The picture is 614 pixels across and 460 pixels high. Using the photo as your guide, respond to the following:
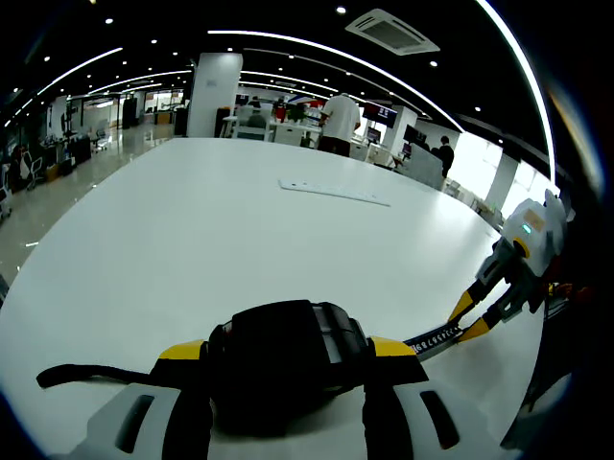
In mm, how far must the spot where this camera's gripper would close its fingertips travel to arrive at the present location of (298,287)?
94

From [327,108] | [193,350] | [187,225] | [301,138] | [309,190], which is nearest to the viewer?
[193,350]

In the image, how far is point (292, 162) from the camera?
628 millimetres

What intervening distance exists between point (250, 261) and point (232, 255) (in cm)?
2.3

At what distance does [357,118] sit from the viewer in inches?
93.27

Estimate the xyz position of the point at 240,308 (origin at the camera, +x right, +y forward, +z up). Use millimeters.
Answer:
(-50, 171, -57)

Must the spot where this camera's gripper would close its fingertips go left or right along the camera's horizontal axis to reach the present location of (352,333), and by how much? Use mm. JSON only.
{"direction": "right", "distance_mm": 21}

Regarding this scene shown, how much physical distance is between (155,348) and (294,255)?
18.3 cm

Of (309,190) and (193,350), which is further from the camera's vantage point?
(309,190)

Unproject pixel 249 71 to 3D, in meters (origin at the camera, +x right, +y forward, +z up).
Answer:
(-1.420, 4.482, 5.289)

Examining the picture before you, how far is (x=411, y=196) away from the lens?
68.3 cm

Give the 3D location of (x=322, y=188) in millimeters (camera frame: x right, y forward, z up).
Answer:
(64, 476, 133)

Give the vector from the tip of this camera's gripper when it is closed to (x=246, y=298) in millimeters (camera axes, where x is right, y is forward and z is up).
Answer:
(-50, 65, 8)

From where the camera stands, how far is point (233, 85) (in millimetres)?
3996

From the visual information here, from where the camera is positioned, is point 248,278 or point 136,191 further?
point 136,191

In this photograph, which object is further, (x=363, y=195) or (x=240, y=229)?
(x=363, y=195)

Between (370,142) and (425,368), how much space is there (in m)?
4.199

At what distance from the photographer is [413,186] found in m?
0.932

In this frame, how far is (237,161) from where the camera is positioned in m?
0.530

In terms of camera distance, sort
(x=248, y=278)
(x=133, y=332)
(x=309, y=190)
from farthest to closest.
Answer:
(x=309, y=190), (x=248, y=278), (x=133, y=332)

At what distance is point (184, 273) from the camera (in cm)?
18.5

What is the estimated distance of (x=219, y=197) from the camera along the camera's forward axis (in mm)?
329

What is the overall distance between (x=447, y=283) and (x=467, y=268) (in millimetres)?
142

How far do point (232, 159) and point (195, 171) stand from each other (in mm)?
150

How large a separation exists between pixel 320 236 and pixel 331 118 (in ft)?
8.961

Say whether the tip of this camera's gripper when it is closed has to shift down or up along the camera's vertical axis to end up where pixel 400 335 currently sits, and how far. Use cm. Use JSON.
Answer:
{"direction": "down", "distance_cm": 3.7}

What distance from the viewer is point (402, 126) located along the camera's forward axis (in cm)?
499.1
